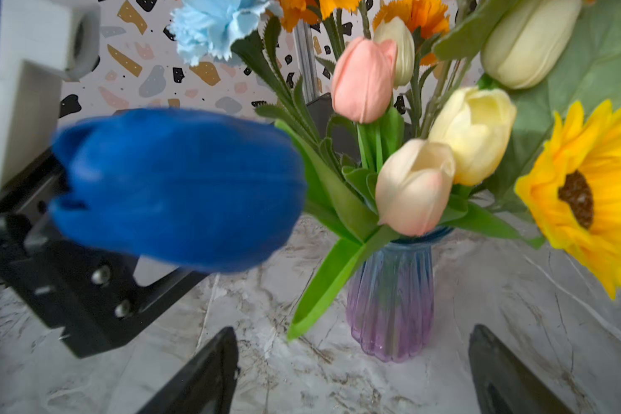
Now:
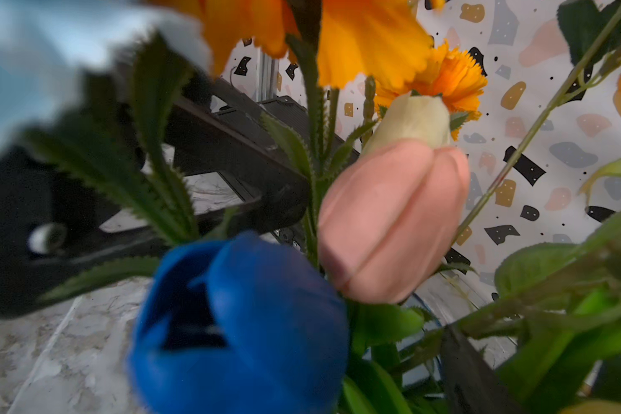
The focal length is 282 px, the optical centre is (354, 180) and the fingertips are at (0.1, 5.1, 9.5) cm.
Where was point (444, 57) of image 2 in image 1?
[412, 0]
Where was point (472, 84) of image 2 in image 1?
[436, 12]
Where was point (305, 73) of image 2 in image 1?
[320, 20]
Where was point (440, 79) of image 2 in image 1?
[415, 16]
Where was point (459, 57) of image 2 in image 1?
out of view
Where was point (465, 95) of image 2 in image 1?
[436, 22]
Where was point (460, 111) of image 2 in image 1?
[435, 32]
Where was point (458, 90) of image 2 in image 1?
[429, 19]
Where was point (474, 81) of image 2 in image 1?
[436, 9]
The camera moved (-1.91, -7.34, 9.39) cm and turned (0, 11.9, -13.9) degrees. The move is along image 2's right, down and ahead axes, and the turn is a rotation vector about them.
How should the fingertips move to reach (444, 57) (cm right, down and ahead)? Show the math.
Match in image 1: (412, 0)
Lens distortion: small, but non-square pixels can throw off triangulation
Depth by eye ≈ 15.7 cm
Right of the camera ≈ 5.0 cm
Down from the camera ≈ -6.4 cm
Offset = (right, down, depth) - fingertips = (5.0, -6.4, 15.7) - (0.1, 5.1, 9.5) = (4.9, -11.5, 6.2) cm
Between the fingers? no
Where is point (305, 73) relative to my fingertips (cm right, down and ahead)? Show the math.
Match in image 1: (320, 20)
Lens distortion: small, but non-square pixels can throw off triangulation
Depth by eye ≈ 8.0 cm
Right of the camera ≈ -1.4 cm
Down from the camera ≈ -2.8 cm
Offset = (right, down, depth) - fingertips = (-1.4, -2.8, 8.0) - (0.1, 5.1, 9.5) = (-1.5, -7.9, -1.5) cm
Between the fingers? no
